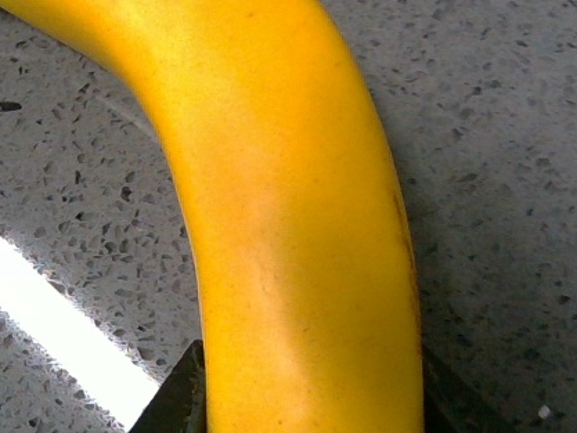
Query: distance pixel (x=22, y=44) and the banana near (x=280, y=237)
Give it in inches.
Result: 3.7 inches
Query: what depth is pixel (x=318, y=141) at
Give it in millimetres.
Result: 78 millimetres
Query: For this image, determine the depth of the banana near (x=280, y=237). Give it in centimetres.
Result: 7.5 centimetres
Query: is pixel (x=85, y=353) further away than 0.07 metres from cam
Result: Yep
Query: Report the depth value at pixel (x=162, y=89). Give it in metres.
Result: 0.084 metres
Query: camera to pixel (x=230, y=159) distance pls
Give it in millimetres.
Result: 78 millimetres
